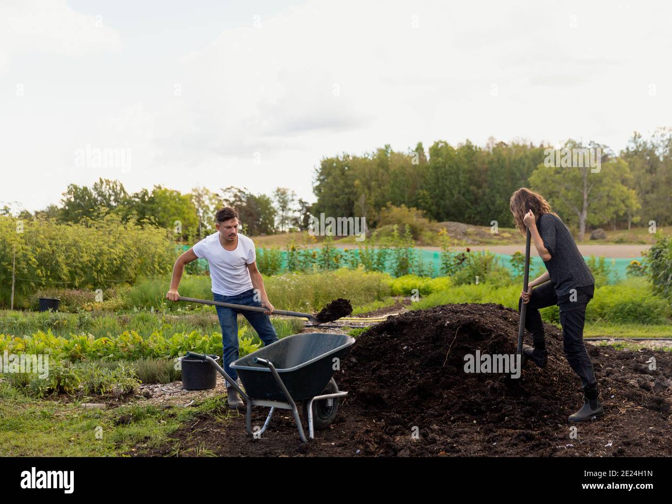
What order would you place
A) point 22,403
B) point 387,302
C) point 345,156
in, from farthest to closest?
point 345,156
point 387,302
point 22,403

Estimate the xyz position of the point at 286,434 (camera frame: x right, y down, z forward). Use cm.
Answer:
(-32, 118, 404)

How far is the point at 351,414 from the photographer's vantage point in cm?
445

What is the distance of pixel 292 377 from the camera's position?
3.73 metres

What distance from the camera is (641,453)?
3474mm

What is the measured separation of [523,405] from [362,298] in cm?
689

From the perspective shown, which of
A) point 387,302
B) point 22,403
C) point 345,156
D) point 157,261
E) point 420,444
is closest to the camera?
point 420,444

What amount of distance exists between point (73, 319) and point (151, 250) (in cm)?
481

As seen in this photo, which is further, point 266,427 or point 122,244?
point 122,244

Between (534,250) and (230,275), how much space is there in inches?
567

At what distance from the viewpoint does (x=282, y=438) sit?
394 cm

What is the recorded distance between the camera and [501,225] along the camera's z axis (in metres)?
43.3

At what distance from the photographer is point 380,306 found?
1040cm

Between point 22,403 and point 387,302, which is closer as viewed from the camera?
point 22,403

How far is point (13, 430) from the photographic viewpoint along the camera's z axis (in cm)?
425

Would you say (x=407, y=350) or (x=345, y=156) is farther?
(x=345, y=156)

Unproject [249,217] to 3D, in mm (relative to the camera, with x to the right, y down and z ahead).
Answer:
(-5367, -2144, 38851)

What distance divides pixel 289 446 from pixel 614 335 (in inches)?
212

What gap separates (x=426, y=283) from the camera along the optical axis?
11.7 meters

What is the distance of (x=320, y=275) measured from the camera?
37.6 feet

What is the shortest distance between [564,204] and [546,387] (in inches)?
1478

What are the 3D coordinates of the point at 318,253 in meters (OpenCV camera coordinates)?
(-0.40, 0.04, 14.27)

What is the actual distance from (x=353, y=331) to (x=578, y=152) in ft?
117
